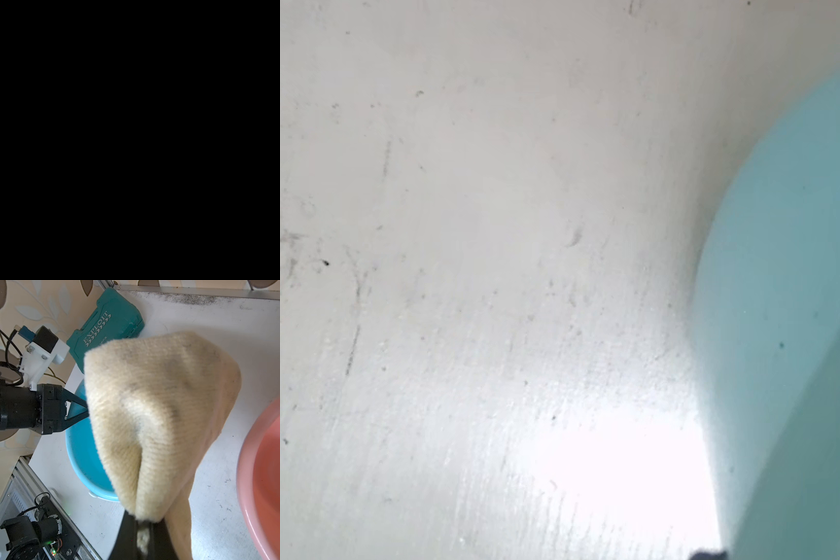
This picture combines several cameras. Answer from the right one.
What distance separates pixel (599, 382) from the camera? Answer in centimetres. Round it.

Pixel (599, 382) sits about 25 centimetres away.

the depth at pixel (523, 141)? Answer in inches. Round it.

Pixel (523, 141) sits about 9 inches away.

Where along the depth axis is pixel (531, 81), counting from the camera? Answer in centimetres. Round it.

Pixel (531, 81) sits about 22 centimetres away.

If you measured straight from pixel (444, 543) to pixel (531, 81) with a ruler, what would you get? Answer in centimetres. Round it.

Estimated: 15 centimetres.

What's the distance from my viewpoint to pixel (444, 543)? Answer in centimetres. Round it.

Estimated at 26 centimetres.

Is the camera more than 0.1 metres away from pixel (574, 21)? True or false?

true

